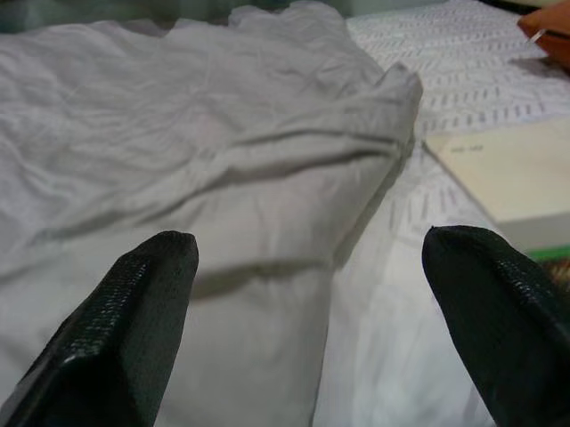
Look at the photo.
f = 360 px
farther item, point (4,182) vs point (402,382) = point (4,182)
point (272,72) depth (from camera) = 57 centimeters
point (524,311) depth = 6 centimeters
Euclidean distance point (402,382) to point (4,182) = 44 centimeters
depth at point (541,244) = 28 centimeters
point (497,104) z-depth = 49 centimeters
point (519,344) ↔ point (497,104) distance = 52 centimeters
